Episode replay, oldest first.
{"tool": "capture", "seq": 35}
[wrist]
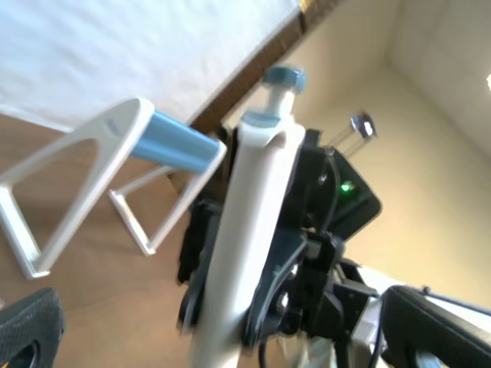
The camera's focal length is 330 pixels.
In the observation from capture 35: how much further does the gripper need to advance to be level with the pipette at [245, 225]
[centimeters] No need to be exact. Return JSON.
{"value_cm": 4}
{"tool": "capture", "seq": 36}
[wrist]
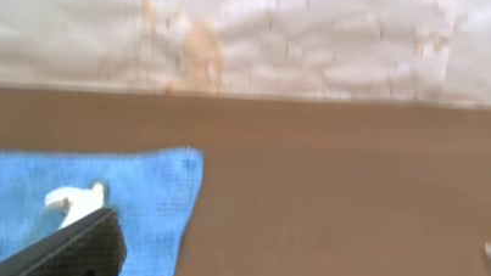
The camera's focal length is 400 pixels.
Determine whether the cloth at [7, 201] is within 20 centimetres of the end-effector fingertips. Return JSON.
{"value": false}
